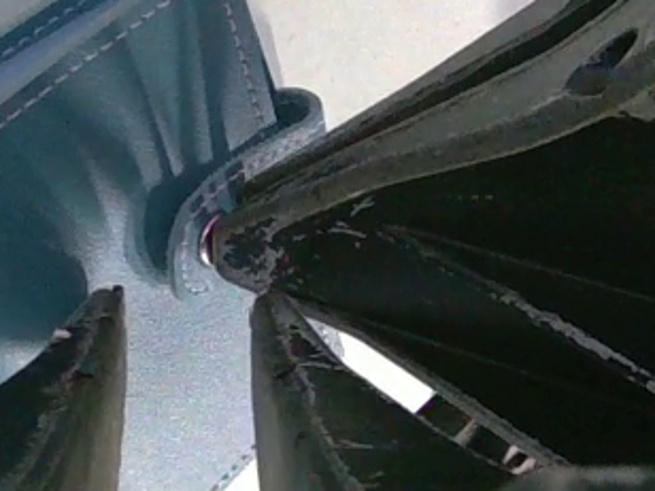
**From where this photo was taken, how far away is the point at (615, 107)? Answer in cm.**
Around 9.9 cm.

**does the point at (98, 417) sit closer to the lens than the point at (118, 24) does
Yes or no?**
yes

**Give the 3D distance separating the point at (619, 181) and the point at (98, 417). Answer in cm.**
roughly 6.9 cm

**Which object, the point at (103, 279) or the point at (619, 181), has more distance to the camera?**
The point at (103, 279) is more distant.

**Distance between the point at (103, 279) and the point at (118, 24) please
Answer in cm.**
Roughly 4.2 cm.

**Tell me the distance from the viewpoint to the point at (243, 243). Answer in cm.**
Maybe 15.2 cm.

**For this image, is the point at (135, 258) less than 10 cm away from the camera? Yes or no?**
no

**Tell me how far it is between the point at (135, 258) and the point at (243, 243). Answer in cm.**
Around 1.9 cm, point to point.

